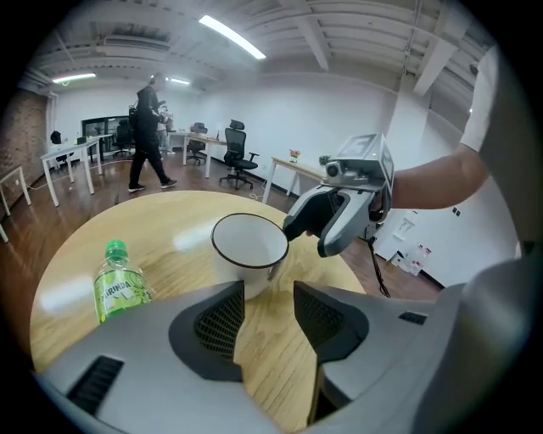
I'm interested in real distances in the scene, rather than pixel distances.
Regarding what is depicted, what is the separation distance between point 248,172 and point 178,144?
3.419 m

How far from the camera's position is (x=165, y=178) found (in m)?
1.610

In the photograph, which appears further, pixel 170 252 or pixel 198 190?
pixel 198 190

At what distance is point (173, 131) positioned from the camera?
319.9 centimetres

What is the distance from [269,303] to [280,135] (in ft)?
9.412

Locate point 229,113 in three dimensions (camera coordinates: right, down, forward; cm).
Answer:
(-110.9, -275.7, 284.3)

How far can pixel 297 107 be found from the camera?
200.7cm

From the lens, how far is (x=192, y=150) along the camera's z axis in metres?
2.960

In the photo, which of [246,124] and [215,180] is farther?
[246,124]

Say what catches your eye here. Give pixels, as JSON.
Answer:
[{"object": "person", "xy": [145, 136]}, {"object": "mug", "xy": [249, 246]}]

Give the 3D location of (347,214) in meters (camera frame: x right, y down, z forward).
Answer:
(0.077, -0.001, 0.117)

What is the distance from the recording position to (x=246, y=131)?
2.779 m

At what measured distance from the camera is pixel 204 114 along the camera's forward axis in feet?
11.055

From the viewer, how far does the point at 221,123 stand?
10.107ft

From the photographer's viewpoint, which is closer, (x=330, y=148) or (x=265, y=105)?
(x=330, y=148)

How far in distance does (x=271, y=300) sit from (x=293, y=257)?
9.5 cm

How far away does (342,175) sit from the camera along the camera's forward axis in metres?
0.161

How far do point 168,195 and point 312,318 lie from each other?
38.3 cm
